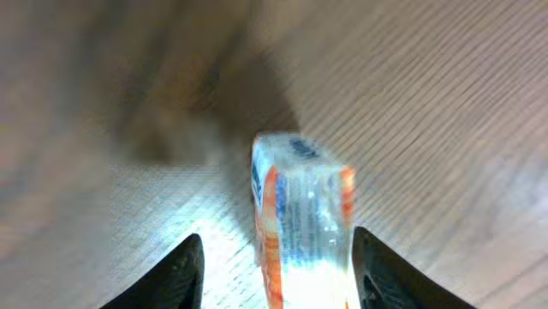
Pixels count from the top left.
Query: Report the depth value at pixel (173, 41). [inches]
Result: 4.4 in or so.
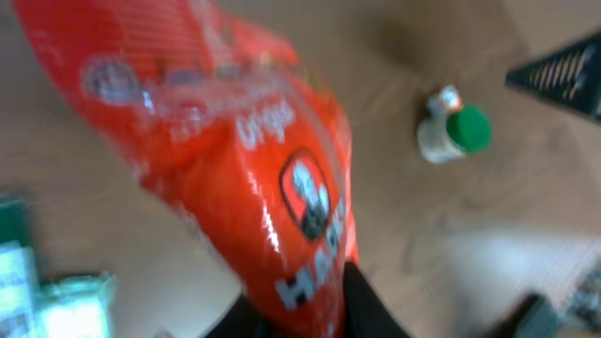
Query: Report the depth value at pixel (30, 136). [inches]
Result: 11.4 in or so.
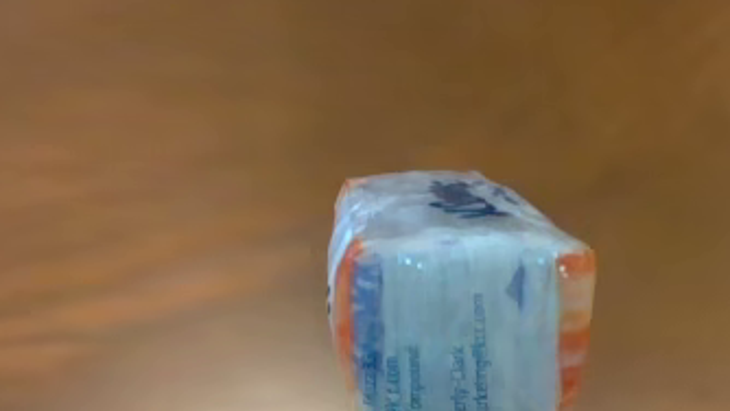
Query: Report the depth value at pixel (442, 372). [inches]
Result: 2.6 in or so.
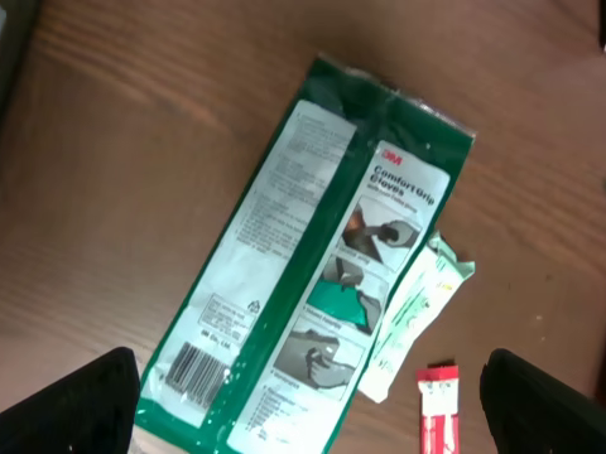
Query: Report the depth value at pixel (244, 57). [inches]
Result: 12.6 in or so.
